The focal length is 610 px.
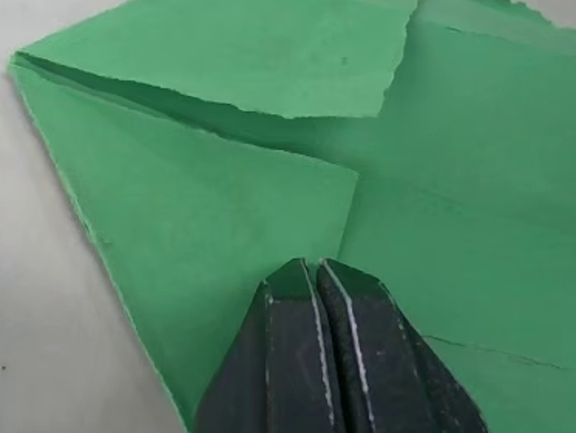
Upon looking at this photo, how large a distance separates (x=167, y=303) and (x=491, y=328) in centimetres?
5.6

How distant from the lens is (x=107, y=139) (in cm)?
10.8

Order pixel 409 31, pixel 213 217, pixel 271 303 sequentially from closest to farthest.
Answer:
pixel 271 303 → pixel 213 217 → pixel 409 31

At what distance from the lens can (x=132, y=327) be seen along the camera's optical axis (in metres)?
0.09

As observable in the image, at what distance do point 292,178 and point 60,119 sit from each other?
4.4cm

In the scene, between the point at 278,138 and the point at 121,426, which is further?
the point at 278,138

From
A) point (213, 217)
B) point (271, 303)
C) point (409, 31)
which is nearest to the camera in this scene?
point (271, 303)

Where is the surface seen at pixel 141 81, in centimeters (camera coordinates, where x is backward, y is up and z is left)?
(-11.4, 2.5, 2.8)

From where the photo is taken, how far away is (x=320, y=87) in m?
0.12

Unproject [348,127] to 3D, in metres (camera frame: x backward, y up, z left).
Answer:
(-0.119, 0.017, -0.012)

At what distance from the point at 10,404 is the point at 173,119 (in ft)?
0.18

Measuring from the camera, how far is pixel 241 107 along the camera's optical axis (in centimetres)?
11.4

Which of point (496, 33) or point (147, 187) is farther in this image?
point (496, 33)

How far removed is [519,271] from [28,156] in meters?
0.09

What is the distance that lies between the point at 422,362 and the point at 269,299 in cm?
2.0

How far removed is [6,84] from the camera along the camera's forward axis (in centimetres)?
11.8

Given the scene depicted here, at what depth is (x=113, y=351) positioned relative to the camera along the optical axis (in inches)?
3.70

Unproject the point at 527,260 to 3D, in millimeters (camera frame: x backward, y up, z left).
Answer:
(-115, -8, -45)

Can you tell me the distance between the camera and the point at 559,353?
0.10 metres

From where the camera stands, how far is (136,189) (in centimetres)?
10.3

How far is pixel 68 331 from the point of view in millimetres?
95

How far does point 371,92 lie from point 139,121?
1.78 inches

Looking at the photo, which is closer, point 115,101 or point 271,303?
point 271,303
